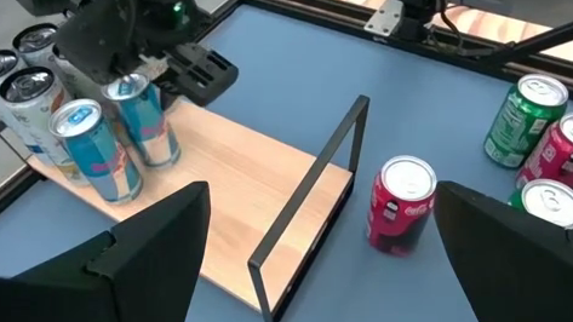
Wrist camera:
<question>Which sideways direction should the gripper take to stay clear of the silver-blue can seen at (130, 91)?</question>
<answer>right</answer>
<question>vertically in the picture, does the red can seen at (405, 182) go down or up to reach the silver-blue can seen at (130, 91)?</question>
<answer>up</answer>
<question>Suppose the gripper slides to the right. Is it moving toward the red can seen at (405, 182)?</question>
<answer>yes</answer>
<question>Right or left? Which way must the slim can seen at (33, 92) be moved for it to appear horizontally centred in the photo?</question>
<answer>right</answer>
